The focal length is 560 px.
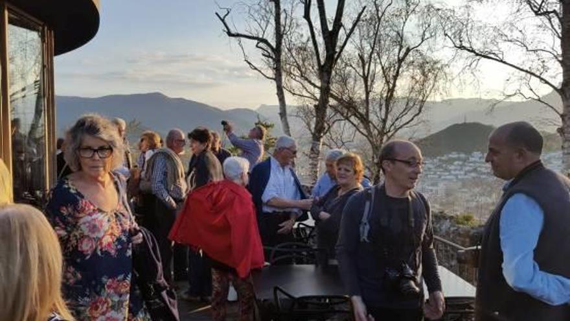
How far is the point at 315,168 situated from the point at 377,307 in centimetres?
997

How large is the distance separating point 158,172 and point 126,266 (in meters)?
3.01

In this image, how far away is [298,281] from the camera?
4.01m

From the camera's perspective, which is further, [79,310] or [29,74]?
[29,74]

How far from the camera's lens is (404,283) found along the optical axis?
9.52 ft

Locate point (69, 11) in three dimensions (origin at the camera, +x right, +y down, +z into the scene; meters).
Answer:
(-1.84, -1.27, 4.82)

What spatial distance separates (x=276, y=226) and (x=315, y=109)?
25.8 ft

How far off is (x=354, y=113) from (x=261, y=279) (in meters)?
14.5

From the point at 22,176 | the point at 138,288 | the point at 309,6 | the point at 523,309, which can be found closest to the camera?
the point at 523,309

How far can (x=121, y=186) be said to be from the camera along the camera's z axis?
3.12m

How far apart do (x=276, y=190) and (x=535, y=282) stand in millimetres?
3675

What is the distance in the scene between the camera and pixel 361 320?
2889 mm

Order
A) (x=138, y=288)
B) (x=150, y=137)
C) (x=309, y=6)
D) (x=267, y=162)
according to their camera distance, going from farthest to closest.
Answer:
(x=309, y=6) → (x=150, y=137) → (x=267, y=162) → (x=138, y=288)

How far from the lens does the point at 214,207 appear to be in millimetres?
4832

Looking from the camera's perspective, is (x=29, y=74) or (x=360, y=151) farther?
(x=360, y=151)

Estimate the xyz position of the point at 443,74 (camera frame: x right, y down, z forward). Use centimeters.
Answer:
(527, -287, 1877)

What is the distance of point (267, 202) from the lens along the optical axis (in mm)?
5805

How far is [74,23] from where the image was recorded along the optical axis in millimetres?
5301

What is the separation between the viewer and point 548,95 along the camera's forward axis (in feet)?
42.2

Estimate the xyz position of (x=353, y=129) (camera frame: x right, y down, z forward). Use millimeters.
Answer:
(2444, -1112, 20172)

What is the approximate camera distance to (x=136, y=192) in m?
6.27

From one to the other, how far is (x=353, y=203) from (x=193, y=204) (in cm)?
228
